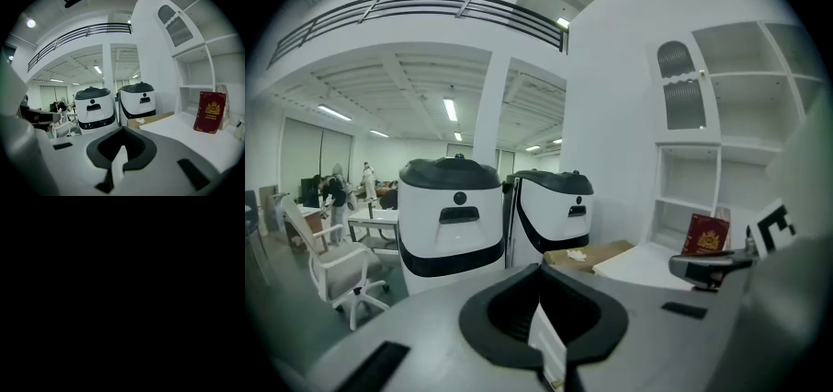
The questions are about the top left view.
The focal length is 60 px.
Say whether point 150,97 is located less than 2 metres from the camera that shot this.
Yes.
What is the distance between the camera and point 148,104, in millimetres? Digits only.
800
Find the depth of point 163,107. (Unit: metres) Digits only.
0.867
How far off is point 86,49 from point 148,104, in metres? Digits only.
2.218
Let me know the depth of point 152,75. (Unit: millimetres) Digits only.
1037
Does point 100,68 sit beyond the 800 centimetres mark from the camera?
No.
